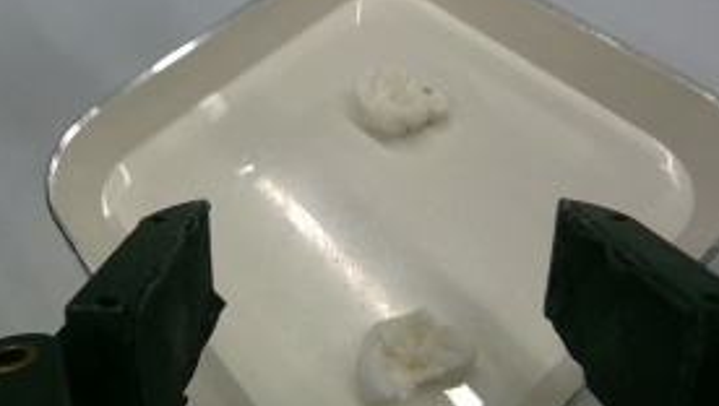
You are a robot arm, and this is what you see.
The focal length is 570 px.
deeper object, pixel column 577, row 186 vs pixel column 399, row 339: Pixel column 577, row 186
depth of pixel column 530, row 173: 16.2 centimetres
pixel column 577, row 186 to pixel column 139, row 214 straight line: 12.7 centimetres
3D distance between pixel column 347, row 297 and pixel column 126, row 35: 14.4 centimetres
